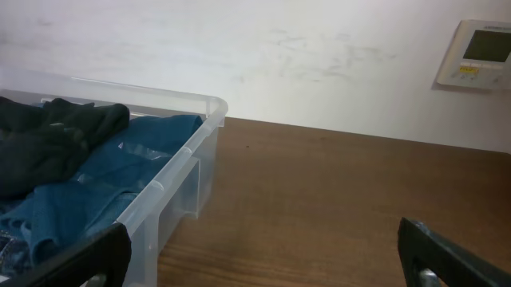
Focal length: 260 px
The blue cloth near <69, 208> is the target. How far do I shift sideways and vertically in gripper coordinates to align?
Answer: To center the blue cloth near <69, 208> on the tool axis, the gripper moves 14.7 cm to the left and 6.2 cm down.
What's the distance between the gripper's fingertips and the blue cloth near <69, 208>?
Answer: About 18.3 cm from the blue cloth near <69, 208>.
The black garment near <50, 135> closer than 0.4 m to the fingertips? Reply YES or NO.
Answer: YES
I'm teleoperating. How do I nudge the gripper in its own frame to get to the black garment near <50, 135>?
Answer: It's 19.6 cm to the left, 2.5 cm down and 15.4 cm forward in the gripper's frame.
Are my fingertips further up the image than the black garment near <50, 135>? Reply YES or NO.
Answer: NO.
